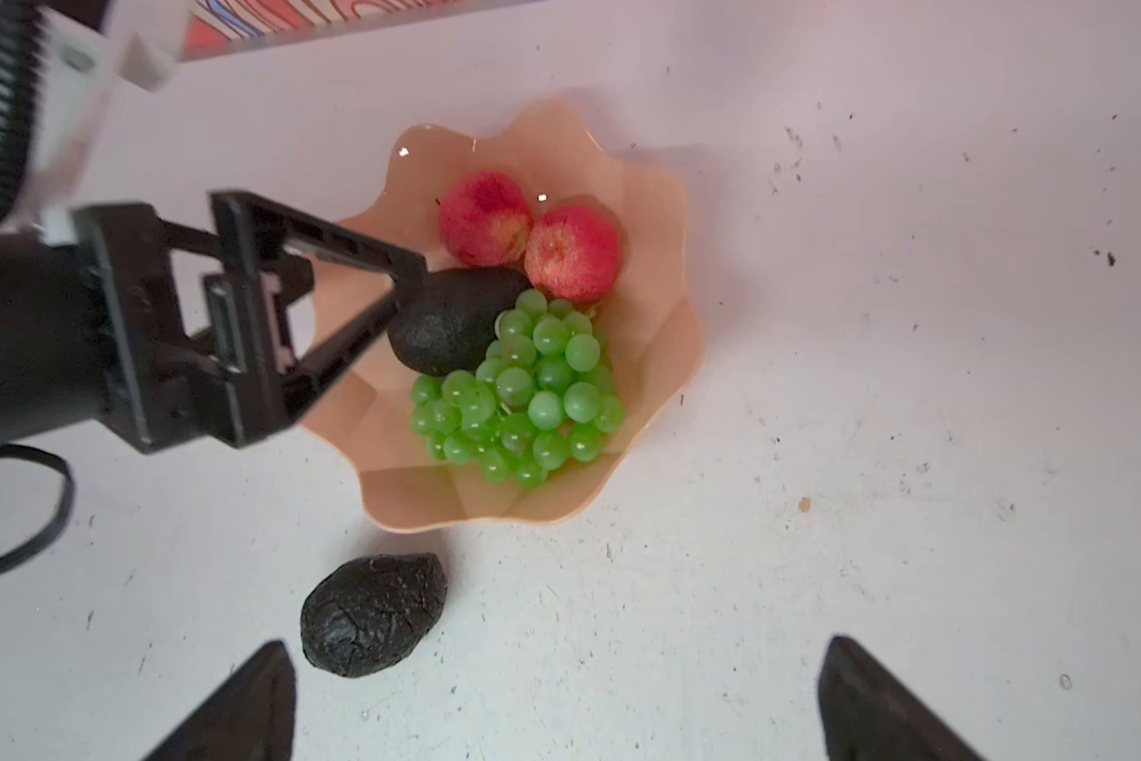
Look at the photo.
(1) What displacement of the fruit bowl at pixel (x=419, y=494), in camera-frame left/right, up/down and forward/back, would make it coincide with the red apple at pixel (x=484, y=210)?
[a] right by 3 cm, up by 15 cm and forward by 3 cm
[b] right by 3 cm, down by 15 cm and forward by 3 cm
[c] left by 3 cm, down by 15 cm and forward by 3 cm
[d] left by 3 cm, up by 15 cm and forward by 3 cm
Solution: a
(2) Which way in the image, up or down, should the robot move the fruit bowl at pixel (x=419, y=494) to put it at the avocado at pixel (x=443, y=328)?
[a] down
[b] up
Solution: b
(3) Is the red apple at pixel (x=484, y=210) too wide for the robot's fingers, which open to 3 cm?
[a] Yes
[b] No
Solution: a
